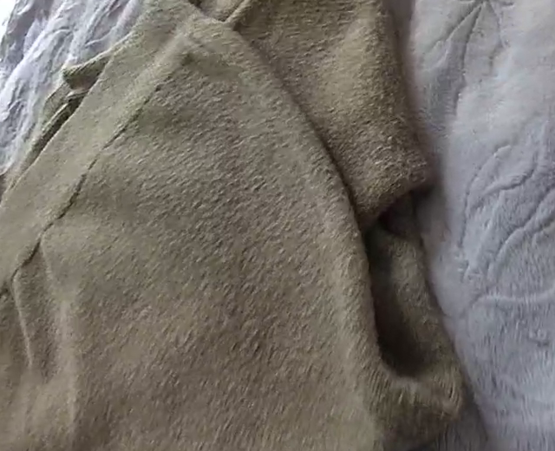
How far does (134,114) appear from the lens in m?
0.263

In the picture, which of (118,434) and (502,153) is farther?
(118,434)

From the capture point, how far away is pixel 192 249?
0.205 metres

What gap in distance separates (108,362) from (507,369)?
16.9cm

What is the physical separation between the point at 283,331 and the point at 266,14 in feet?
0.466

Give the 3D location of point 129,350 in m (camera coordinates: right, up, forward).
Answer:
(-0.064, -0.049, 0.214)

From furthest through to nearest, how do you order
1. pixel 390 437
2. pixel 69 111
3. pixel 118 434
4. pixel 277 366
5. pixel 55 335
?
pixel 69 111 → pixel 55 335 → pixel 118 434 → pixel 277 366 → pixel 390 437

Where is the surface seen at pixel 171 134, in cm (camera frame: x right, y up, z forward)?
(-4.9, 4.3, 23.8)

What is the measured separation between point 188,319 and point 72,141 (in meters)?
0.161

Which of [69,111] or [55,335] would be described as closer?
[55,335]

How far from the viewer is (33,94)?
0.360 meters

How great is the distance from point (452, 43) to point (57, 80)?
27.1 cm

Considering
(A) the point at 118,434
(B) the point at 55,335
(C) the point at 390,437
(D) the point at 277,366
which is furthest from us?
(B) the point at 55,335

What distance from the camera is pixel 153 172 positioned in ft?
0.777

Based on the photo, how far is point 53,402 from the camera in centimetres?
25.0

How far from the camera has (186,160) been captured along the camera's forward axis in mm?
225

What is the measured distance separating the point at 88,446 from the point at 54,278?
0.094 m

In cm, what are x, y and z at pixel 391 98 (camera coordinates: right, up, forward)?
(3.6, 4.4, 17.3)

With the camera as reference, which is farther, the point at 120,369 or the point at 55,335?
the point at 55,335

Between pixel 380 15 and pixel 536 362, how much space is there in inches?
5.41

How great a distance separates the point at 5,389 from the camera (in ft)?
0.946

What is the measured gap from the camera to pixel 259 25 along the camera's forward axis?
22.6 centimetres

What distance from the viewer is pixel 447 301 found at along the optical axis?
5.66 inches
